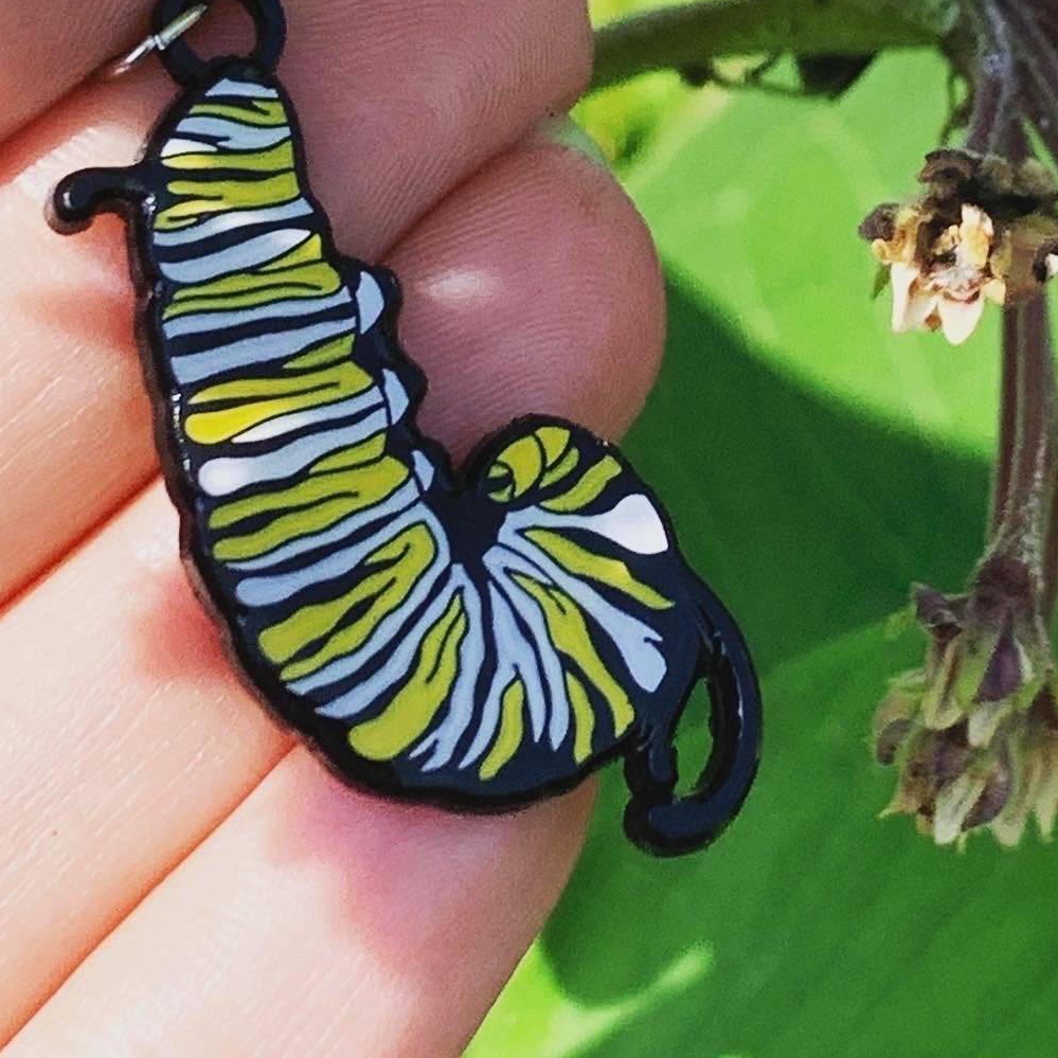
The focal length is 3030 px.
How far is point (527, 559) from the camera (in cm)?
15.9
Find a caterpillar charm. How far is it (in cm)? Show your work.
Pixel: (375, 509)
Opposite edges: (156, 15), (662, 850)
Size in the image = sqrt((662 - 156)^2 + (850 - 15)^2) = 976 px
Physical size: about 4.9 cm
Distance from the camera = focal length * physical size / size in the image = 3030 * 4.9 / 976 = 15.2 cm
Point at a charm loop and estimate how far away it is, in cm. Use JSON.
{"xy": [198, 0], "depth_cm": 15.4}
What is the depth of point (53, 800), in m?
0.158
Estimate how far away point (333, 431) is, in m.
0.152
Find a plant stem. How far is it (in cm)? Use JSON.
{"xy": [798, 20], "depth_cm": 16.7}
